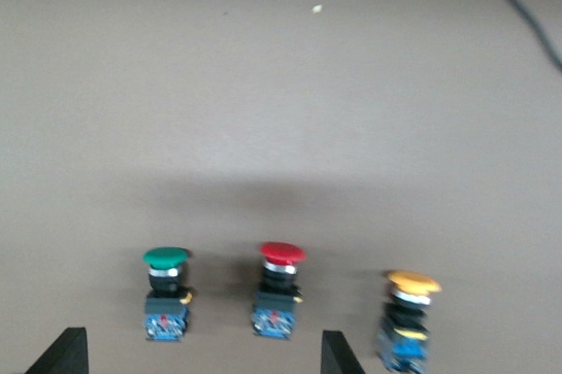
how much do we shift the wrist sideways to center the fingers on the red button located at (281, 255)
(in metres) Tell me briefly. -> That's 0.051 m to the right.
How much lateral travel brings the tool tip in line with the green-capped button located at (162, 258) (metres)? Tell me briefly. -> Around 0.049 m to the left.
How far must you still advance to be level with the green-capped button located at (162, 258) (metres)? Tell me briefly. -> Around 0.178 m to go.
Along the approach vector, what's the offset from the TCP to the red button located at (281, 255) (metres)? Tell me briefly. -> The red button located at (281, 255) is 0.167 m ahead.
